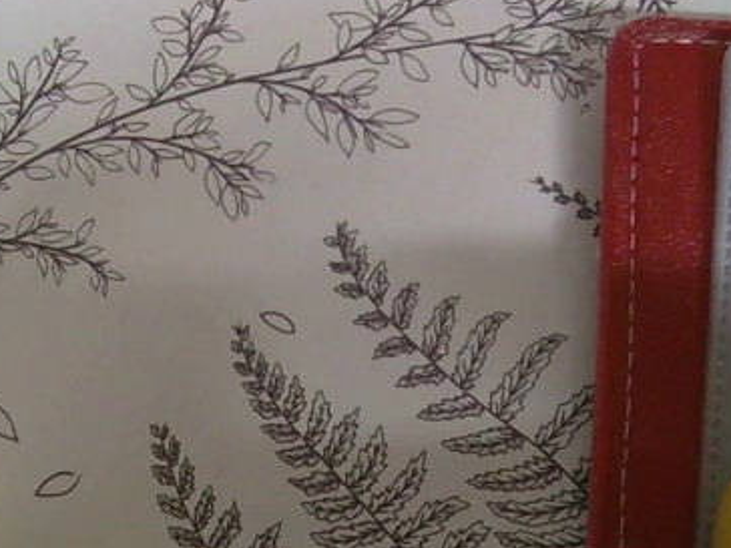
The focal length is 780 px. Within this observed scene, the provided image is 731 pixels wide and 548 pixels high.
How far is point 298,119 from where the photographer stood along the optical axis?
0.111 meters

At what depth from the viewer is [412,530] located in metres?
0.107

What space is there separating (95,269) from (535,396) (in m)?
0.064

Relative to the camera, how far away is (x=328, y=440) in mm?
108

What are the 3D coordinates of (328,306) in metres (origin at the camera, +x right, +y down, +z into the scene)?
(-0.005, 0.004, 0.109)

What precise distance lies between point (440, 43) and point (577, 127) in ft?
0.073

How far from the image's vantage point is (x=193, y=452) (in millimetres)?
109

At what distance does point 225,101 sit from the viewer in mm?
111

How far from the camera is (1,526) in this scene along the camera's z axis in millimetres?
111

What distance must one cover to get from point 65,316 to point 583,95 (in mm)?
80

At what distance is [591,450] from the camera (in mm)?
106

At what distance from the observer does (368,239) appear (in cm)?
10.9

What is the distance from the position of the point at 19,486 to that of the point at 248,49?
0.232ft

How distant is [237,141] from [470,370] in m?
0.046

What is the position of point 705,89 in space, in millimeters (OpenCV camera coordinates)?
(43, -24, 100)

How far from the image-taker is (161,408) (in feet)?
0.361

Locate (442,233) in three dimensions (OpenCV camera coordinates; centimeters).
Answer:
(1.1, -0.6, 10.9)

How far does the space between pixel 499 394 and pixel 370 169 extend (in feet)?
0.116
